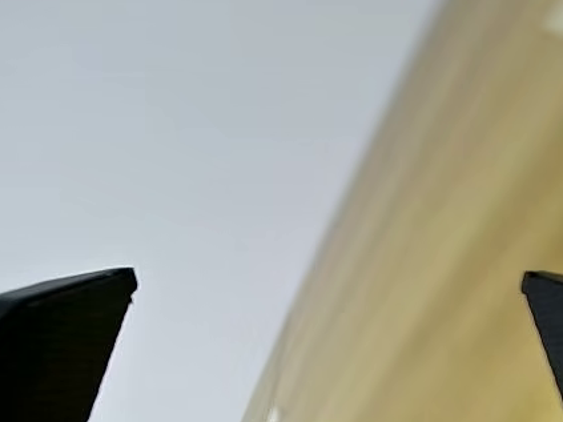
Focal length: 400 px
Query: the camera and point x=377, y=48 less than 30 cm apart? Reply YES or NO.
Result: NO
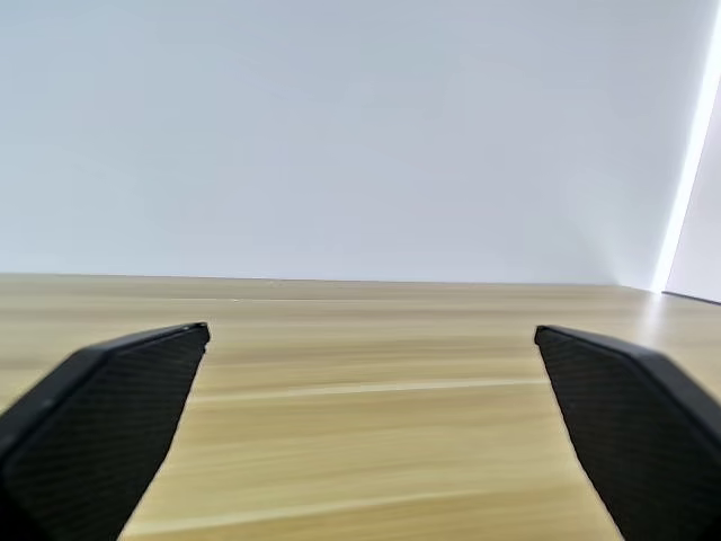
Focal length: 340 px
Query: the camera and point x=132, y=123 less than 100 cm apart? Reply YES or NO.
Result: YES
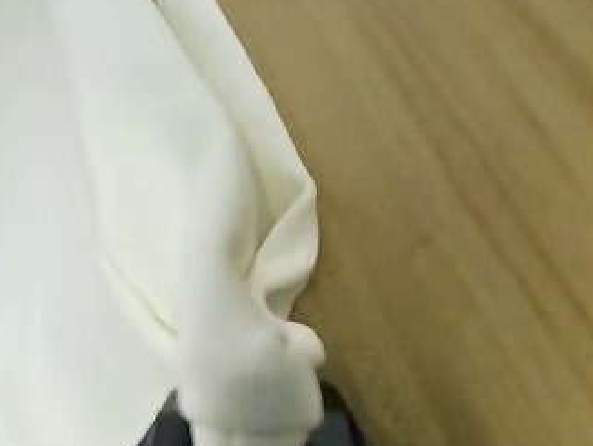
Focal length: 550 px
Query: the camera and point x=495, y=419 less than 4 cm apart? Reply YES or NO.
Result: NO
